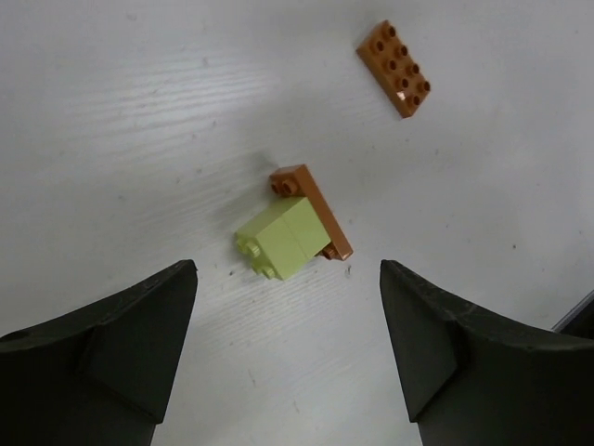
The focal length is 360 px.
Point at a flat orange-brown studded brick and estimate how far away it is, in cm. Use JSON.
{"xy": [397, 67], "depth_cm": 26.1}
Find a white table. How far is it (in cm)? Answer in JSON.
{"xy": [139, 111], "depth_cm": 18.8}
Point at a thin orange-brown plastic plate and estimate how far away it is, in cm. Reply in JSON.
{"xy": [321, 208], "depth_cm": 21.0}
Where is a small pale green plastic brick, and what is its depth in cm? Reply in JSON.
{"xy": [277, 243], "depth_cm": 19.8}
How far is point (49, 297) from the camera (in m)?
0.173
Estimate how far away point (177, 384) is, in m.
0.206
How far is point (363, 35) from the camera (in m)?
0.256
